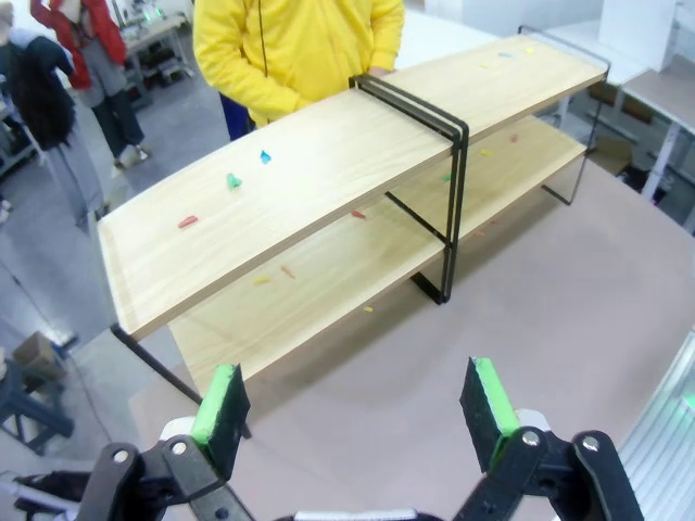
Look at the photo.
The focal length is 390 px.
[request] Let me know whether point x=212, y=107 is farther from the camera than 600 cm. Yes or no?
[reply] no
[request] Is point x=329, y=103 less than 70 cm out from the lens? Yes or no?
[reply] yes
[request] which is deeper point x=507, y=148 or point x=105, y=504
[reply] point x=507, y=148
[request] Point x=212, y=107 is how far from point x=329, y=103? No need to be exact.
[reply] approximately 277 cm
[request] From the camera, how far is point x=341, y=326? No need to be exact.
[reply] approximately 69 cm
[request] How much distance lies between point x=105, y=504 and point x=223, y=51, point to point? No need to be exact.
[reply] approximately 74 cm
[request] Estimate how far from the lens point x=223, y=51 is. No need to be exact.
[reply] approximately 63 cm
